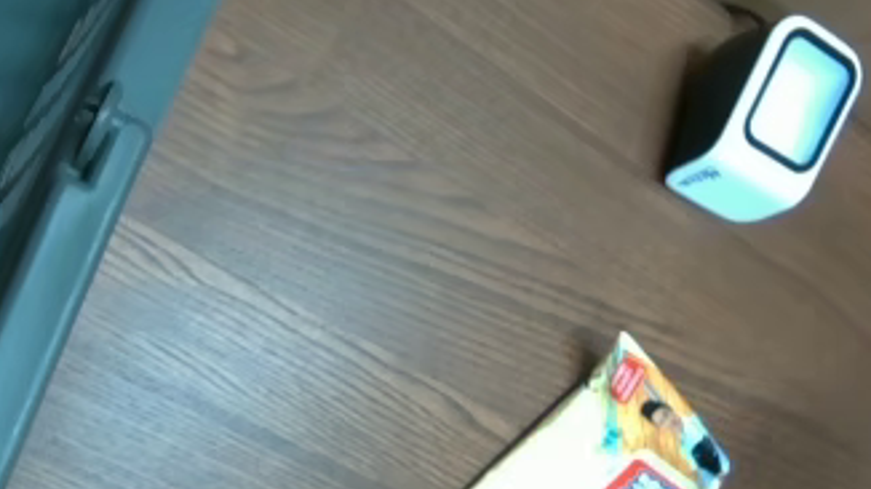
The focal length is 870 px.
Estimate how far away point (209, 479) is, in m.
0.48
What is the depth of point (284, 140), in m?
0.51
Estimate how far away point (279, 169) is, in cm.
51.0
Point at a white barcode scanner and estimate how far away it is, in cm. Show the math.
Location: (776, 86)
Edges: (711, 210), (807, 19)
Apparent size = sqrt((807 - 711)^2 + (210 - 19)^2) = 214 px
Physical size: about 14.0 cm
Distance = focal length * physical size / apparent size = 870 * 14.0 / 214 = 56.9 cm
